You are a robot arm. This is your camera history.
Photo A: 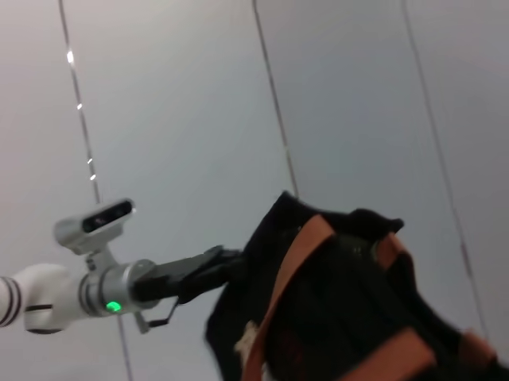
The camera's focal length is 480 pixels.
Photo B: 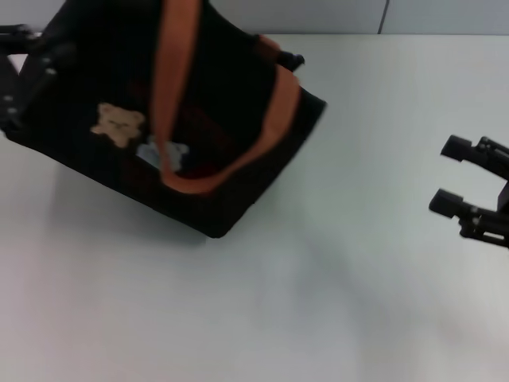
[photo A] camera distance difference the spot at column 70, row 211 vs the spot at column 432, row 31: 6.7 in.
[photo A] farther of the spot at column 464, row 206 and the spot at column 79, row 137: The spot at column 79, row 137.
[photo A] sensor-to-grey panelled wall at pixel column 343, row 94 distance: 34.0 in.
